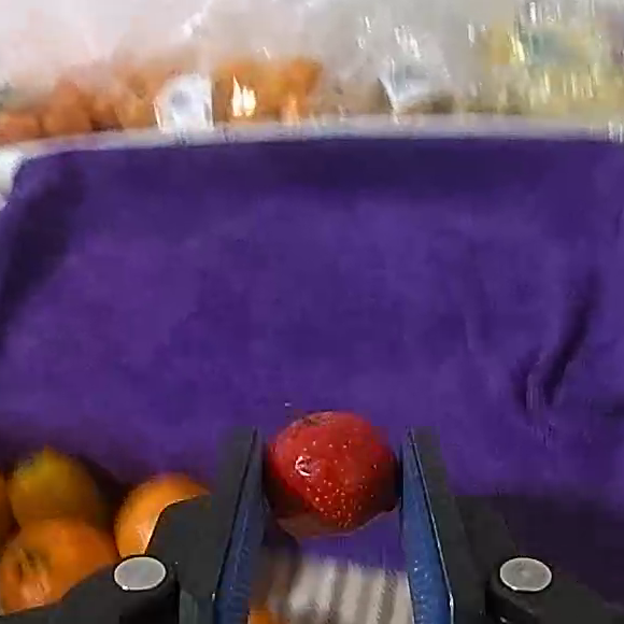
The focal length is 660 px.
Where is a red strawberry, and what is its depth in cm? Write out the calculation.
Position in the image: (331, 485)
Edges: (318, 412), (345, 533)
Apparent size = sqrt((345 - 318)^2 + (533 - 412)^2) = 124 px
Real size ≈ 2.2 cm
Distance from the camera = focal length * real size / apparent size = 660 * 2.2 / 124 = 11.7 cm
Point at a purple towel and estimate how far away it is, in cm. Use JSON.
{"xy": [299, 292], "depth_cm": 30.0}
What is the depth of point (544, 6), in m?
0.346
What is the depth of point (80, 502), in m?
0.201
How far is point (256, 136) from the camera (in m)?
0.361
